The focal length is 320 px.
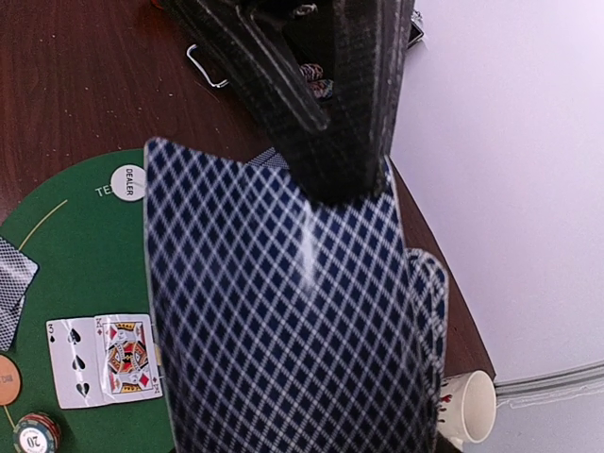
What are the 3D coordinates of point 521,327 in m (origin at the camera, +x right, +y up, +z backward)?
(0.444, -0.214, -0.533)

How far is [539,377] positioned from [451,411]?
0.420 metres

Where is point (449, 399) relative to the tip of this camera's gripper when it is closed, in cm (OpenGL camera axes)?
(16.6, -15.0, -21.7)

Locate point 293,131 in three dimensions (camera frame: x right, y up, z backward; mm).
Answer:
(-3, 19, -64)

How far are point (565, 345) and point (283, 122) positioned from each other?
2.343 feet

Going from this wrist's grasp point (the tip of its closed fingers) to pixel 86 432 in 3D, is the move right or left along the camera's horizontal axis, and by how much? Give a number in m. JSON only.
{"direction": "left", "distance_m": 0.206}

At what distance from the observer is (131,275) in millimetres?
295

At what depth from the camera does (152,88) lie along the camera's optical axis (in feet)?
1.308

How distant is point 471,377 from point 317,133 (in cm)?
37.8

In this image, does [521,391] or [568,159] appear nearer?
[568,159]

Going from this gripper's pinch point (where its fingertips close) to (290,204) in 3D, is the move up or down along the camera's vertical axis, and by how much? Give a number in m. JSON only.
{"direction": "up", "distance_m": 0.059}

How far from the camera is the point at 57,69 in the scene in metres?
0.318

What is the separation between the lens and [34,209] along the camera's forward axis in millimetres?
253

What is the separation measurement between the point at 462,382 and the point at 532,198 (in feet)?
1.178

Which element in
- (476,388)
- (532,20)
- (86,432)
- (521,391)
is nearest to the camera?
(86,432)

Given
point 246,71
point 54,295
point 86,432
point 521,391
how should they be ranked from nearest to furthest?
point 246,71 < point 86,432 < point 54,295 < point 521,391

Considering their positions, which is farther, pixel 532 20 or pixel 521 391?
pixel 521 391

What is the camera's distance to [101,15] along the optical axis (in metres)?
0.391

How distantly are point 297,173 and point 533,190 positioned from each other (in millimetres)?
574

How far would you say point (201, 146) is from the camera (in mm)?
408

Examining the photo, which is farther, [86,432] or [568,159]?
[568,159]

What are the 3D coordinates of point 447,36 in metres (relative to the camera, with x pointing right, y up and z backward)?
(0.271, 0.359, -0.498)

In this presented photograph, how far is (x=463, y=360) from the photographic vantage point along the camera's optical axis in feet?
1.759

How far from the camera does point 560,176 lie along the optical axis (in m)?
0.428

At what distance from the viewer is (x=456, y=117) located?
0.540m

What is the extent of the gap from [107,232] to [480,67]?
2.076 ft

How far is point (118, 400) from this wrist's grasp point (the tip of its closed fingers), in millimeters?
250
